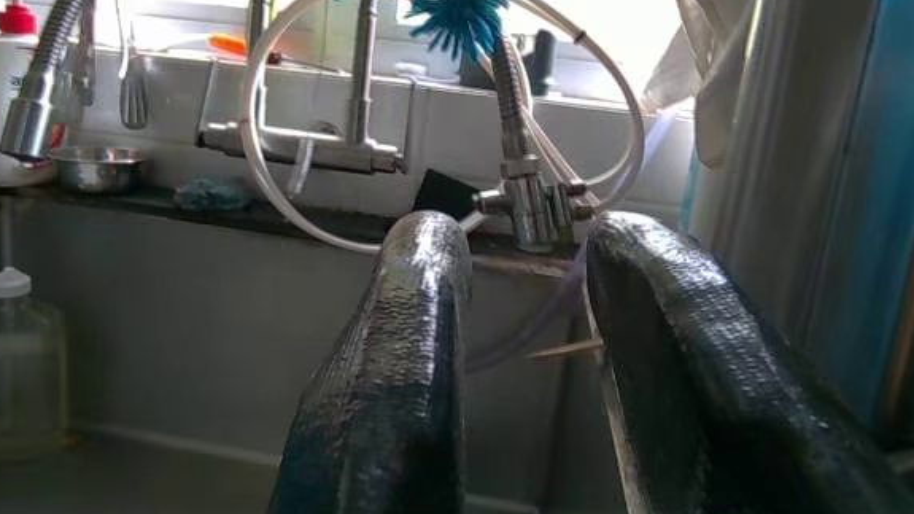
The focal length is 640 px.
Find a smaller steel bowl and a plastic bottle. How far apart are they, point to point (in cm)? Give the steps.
Smaller steel bowl: at (86, 167), depth ≈ 57.5 cm
Plastic bottle: at (8, 373), depth ≈ 53.8 cm
Gap in the image plane ≈ 18.2 cm
Depth gap = 57.5 − 53.8 = 3.7 cm
Total distance = √(gap in the image plane² + depth gap²) = √(18.2² + 3.7²) = 18.6 cm
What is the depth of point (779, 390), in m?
0.057
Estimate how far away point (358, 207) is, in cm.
59.0
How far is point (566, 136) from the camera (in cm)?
56.5
